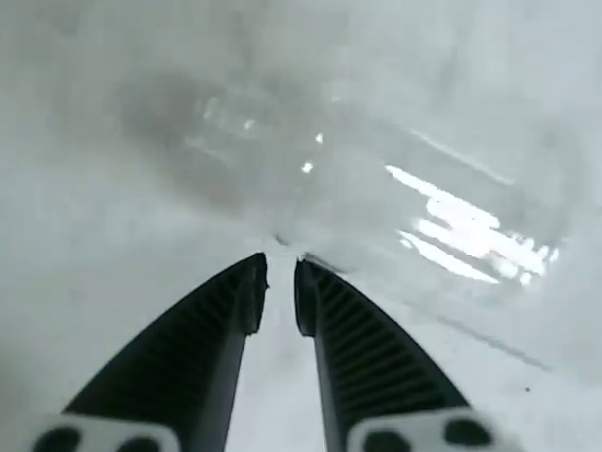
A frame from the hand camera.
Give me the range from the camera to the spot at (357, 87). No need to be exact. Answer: Approximately 13 cm.
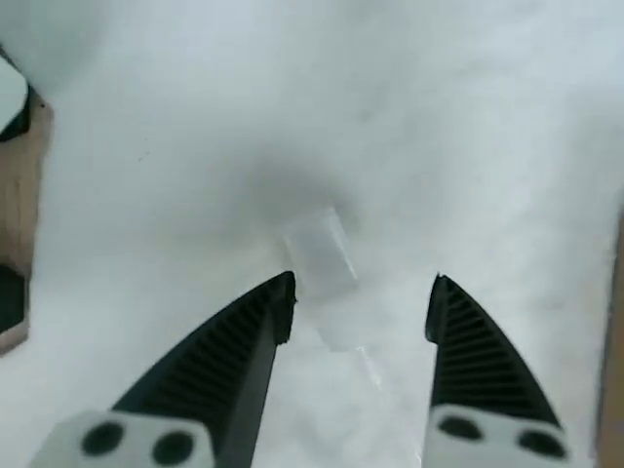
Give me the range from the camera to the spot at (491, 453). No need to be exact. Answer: Approximately 7 cm.
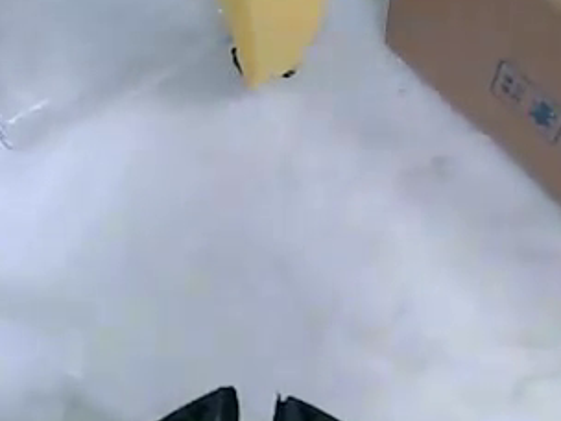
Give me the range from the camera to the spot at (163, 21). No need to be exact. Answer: Approximately 21 cm.
